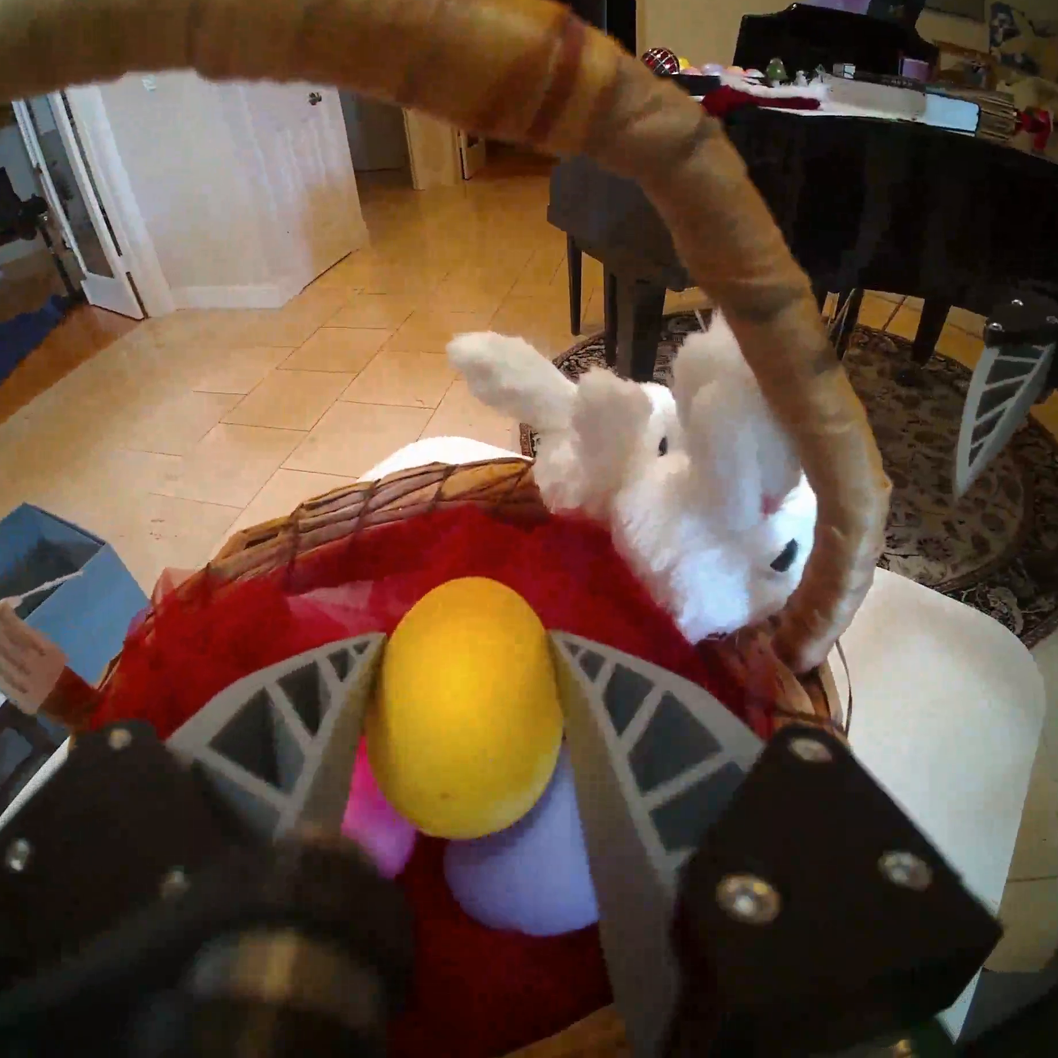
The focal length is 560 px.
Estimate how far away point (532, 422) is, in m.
0.189
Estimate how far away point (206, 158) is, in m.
2.416
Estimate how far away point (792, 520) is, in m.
0.142
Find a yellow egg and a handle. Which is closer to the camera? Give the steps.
Yellow egg: at (466, 707), depth ≈ 10.6 cm
Handle: at (501, 62), depth ≈ 5.1 cm
Comparison: 5.1 < 10.6
Closer: handle
